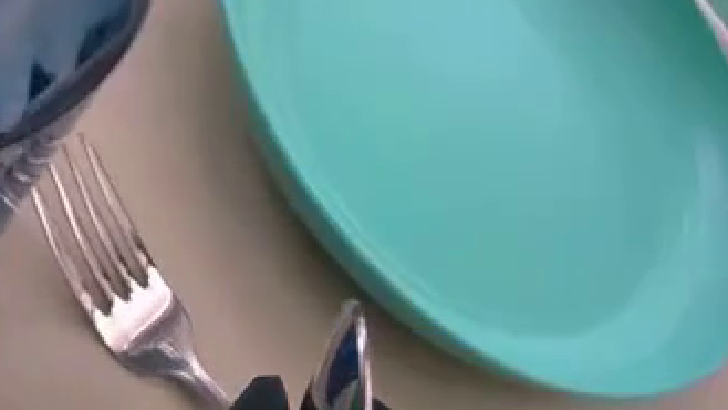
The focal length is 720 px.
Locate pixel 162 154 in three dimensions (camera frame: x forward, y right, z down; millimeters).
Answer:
(216, -62, -16)

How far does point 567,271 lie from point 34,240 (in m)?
0.20

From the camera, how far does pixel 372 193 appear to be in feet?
0.82

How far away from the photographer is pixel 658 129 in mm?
336

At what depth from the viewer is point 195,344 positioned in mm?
195

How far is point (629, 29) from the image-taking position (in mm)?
354

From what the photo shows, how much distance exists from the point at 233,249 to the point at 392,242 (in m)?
0.06

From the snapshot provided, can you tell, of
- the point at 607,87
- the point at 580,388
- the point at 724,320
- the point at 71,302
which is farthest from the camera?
the point at 607,87

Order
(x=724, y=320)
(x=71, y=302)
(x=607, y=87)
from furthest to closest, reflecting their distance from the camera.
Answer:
(x=607, y=87) → (x=724, y=320) → (x=71, y=302)

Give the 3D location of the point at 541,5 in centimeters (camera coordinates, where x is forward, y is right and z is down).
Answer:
(34.6, 7.6, -8.7)

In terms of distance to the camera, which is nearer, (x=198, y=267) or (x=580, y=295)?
(x=198, y=267)

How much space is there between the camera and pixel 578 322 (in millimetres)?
273

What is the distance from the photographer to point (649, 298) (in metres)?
0.29

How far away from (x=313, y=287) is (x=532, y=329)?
85 millimetres

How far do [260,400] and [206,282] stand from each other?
11.7 cm

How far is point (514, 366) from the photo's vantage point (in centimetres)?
21.9

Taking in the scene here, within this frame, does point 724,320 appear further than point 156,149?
Yes

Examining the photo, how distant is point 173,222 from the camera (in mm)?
208

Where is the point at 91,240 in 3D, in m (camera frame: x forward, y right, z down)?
(0.190, -0.075, 0.009)

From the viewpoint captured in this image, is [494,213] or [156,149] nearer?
[156,149]

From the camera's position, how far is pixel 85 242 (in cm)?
18.8

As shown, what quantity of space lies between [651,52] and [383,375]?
20.8cm

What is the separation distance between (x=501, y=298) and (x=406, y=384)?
52 millimetres
